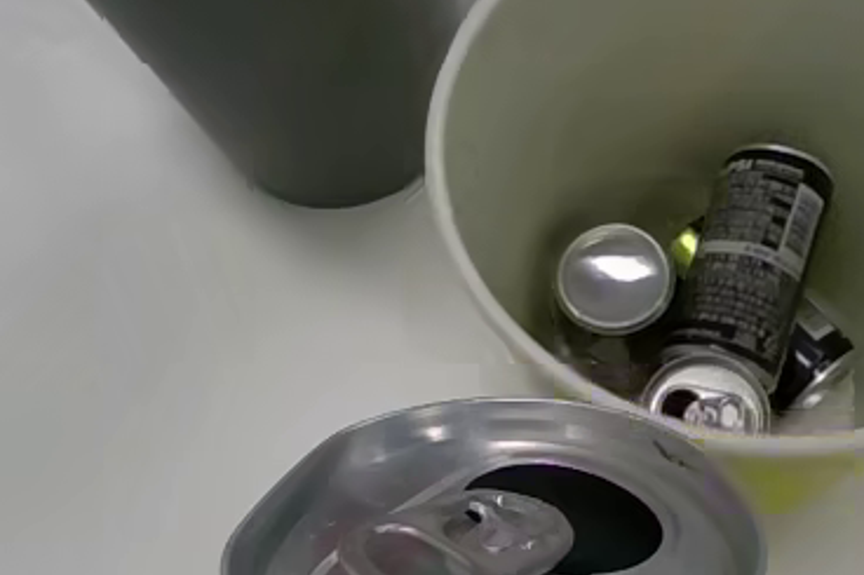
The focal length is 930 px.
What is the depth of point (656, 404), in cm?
37.3
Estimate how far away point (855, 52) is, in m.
0.361
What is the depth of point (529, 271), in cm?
41.8
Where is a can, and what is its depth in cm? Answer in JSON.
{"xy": [745, 282], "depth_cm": 39.3}
